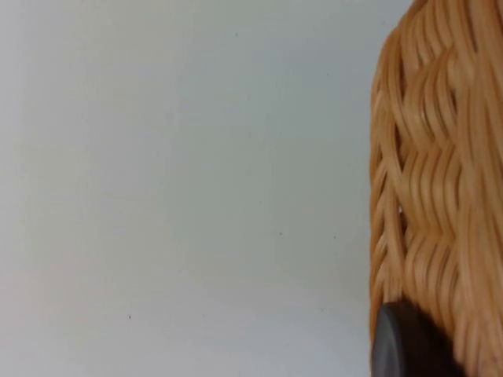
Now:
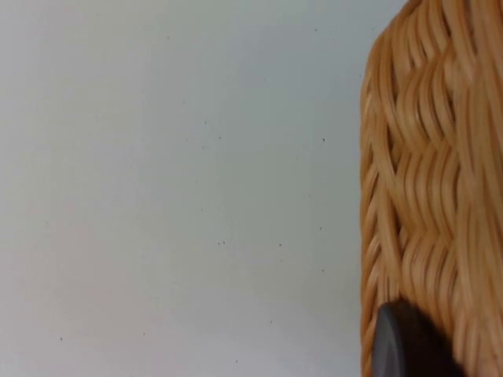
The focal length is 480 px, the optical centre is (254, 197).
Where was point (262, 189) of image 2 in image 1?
[325, 181]
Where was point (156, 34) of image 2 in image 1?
[227, 26]
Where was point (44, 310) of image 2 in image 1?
[118, 291]
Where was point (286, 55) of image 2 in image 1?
[355, 44]
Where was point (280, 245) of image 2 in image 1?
[341, 237]
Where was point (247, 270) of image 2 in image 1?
[306, 261]
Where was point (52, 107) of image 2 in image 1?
[128, 98]
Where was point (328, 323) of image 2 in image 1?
hidden
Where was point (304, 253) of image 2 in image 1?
[364, 246]
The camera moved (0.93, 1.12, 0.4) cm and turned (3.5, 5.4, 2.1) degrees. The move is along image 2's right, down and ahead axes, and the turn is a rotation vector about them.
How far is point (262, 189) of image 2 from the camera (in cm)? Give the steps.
In image 1: (325, 181)
Lens distortion: small
Without the rotation = (325, 181) rotated by (-3.5, -5.4, -2.1) degrees = (279, 209)
Shift in y = 209 - 189 = 20 px
Pixels from centre = 209 - 197 = 12 px
Depth = (focal length * move down - pixels from centre * move ahead) / shift = (480 * 1.12 - 12 * 0.4) / 20 = (537.6 - 4.8) / 20 = 532.8 / 20 = 26.6 cm
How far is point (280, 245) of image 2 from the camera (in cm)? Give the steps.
In image 1: (341, 237)
Lens distortion: small
Without the rotation = (341, 237) rotated by (-3.5, -5.4, -2.1) degrees = (297, 264)
Shift in y = 264 - 245 = 19 px
Pixels from centre = 264 - 197 = 67 px
Depth = (focal length * move down - pixels from centre * move ahead) / shift = (480 * 1.12 - 67 * 0.4) / 19 = (537.6 - 26.8) / 19 = 510.8 / 19 = 26.9 cm
